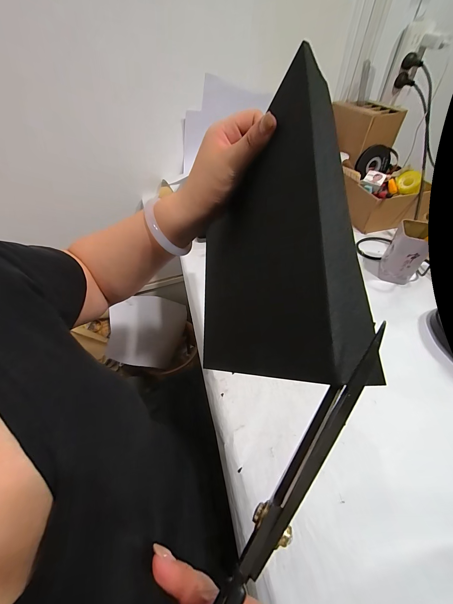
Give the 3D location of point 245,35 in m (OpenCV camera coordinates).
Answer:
(0.037, -0.518, 0.472)

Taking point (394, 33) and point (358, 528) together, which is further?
point (394, 33)

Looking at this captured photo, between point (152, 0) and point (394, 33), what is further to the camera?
point (394, 33)

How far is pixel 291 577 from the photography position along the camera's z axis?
0.870ft

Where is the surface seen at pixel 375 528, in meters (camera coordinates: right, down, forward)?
(0.176, 0.268, 0.287)

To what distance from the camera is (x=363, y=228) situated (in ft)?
2.222

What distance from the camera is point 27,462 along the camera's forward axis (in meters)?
0.163

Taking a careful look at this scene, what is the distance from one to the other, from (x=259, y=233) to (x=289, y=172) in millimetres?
88

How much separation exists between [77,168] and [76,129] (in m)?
0.131

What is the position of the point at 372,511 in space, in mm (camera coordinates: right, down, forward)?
(179, 257, 298)

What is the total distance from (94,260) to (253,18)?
1.716 feet

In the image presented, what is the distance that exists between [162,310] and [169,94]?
0.690m

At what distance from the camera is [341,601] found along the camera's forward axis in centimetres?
25.1

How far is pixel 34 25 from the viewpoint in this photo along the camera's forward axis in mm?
325

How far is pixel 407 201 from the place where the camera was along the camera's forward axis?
62.4 cm

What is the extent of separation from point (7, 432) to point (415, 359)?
0.562 metres

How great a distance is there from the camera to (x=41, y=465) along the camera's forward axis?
6.67 inches

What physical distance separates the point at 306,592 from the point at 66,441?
0.297 m

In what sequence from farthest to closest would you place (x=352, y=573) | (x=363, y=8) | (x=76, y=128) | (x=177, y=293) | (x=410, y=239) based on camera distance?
(x=177, y=293) > (x=363, y=8) > (x=76, y=128) > (x=410, y=239) > (x=352, y=573)

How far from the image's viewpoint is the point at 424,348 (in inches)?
17.71

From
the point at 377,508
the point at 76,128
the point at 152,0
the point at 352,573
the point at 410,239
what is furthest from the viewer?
the point at 76,128

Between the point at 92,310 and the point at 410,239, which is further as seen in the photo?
the point at 410,239

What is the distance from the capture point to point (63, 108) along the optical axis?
48.8 centimetres
